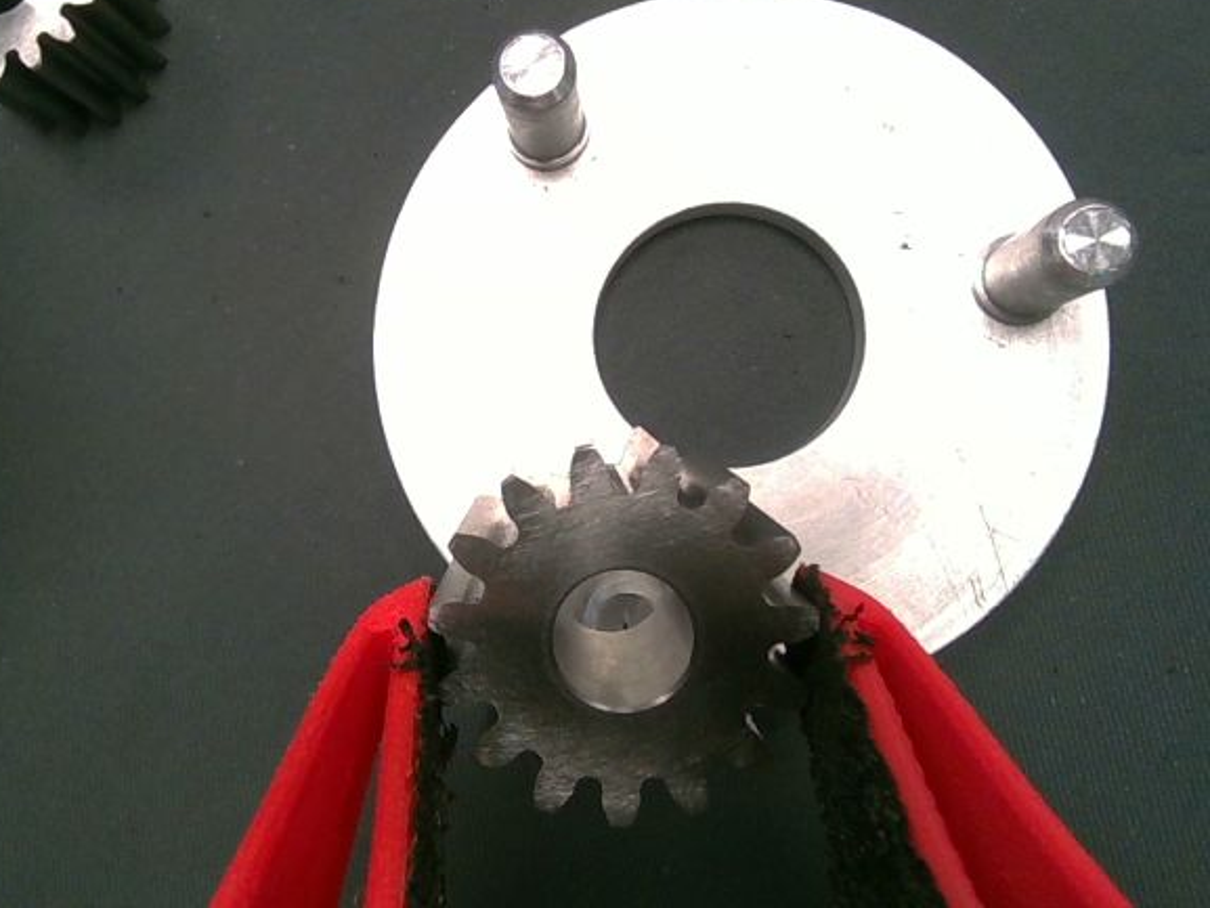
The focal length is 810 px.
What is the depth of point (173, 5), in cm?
17.2
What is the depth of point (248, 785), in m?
0.155
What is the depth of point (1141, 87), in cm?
15.1
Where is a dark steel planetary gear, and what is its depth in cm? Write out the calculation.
Location: (661, 644)
Edges: (496, 765), (736, 479)
Size in the image = √((736 - 496)² + (765 - 479)²) = 373 px
Actual size ≈ 4.1 cm
Distance = focal length · actual size / size in the image = 810 · 4.1 / 373 = 8.9 cm
